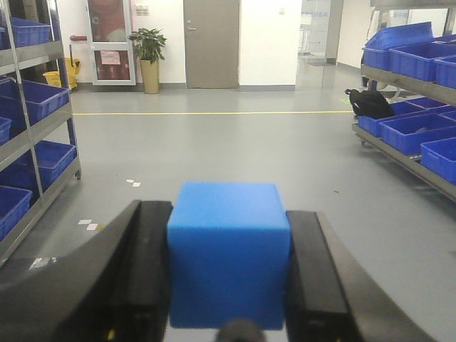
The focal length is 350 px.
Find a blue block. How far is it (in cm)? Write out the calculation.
Position in the image: (229, 228)
Edge pixels: (170, 254), (288, 256)
Apparent size = sqrt((288 - 170)^2 + (256 - 254)^2) = 118 px
True size: about 3.2 cm
Distance = focal length * true size / apparent size = 350 * 3.2 / 118 = 9.5 cm
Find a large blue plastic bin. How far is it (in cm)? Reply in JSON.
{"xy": [15, 199], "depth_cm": 175.9}
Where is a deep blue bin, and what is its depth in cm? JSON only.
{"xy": [442, 80], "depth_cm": 203.7}
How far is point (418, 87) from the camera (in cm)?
223.6
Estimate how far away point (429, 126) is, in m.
2.607
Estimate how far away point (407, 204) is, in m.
2.173
